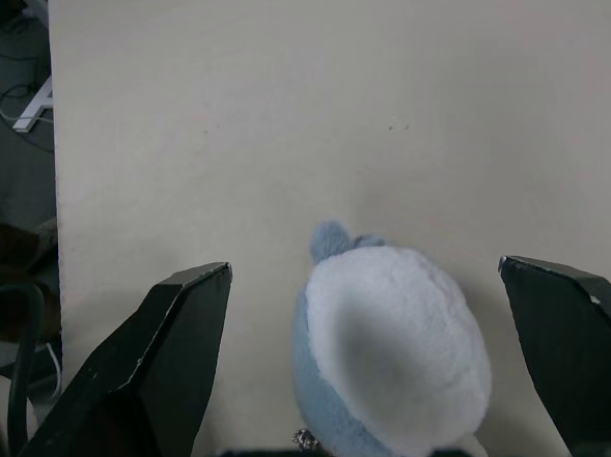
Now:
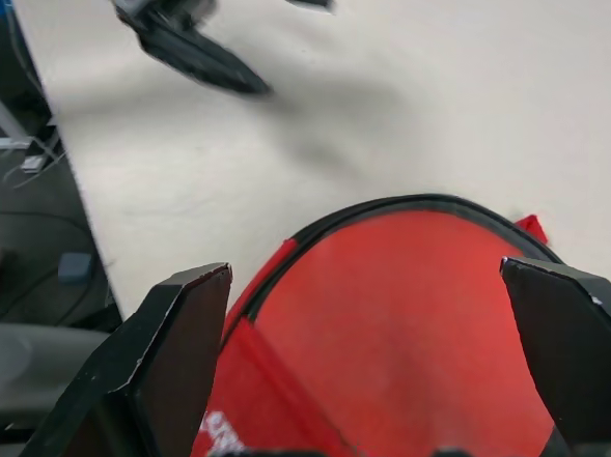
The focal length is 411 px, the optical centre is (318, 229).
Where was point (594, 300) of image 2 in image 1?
on the gripper
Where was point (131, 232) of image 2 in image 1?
hidden
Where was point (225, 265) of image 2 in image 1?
on the gripper
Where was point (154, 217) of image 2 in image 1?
hidden
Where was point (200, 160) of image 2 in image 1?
hidden
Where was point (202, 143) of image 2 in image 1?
hidden
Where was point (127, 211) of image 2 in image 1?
hidden
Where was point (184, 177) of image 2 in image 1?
hidden
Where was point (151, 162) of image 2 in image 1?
hidden
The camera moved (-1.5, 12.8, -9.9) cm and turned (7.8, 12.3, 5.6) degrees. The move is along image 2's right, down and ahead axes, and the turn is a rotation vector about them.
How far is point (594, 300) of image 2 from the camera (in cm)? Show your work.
In image 1: it moves with the camera, so can't triangulate
Estimated depth ≈ 7.2 cm
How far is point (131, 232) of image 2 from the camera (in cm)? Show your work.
In image 1: hidden, so can't triangulate
Estimated depth ≈ 26.3 cm
